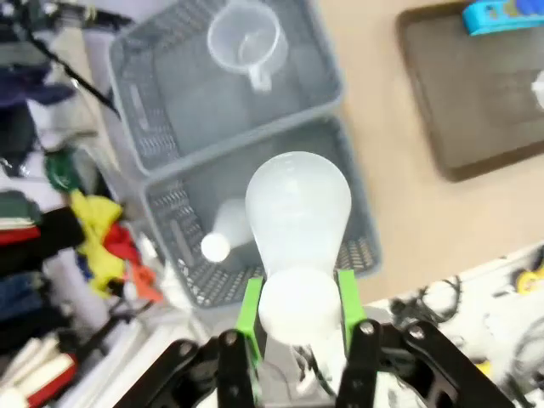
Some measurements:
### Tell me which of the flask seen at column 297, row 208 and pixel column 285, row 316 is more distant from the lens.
the flask seen at column 297, row 208

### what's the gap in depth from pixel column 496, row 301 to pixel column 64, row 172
approximately 77.8 cm

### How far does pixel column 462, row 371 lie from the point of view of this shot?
approximately 7.4 cm

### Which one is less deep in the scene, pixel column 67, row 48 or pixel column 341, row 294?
pixel column 341, row 294

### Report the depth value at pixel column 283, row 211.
approximately 17.9 cm

